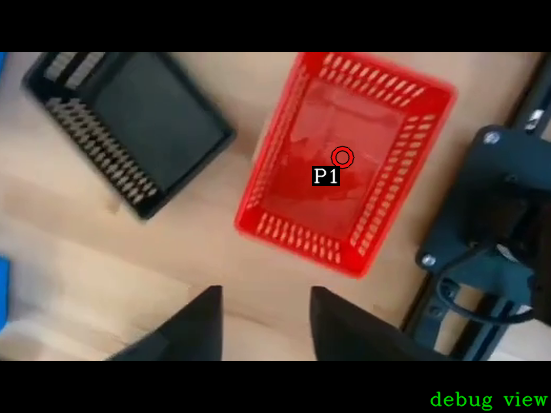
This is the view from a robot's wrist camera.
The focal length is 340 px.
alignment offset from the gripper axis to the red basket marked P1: 8.0 cm to the right; 1.8 cm up.
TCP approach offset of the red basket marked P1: 21.3 cm.
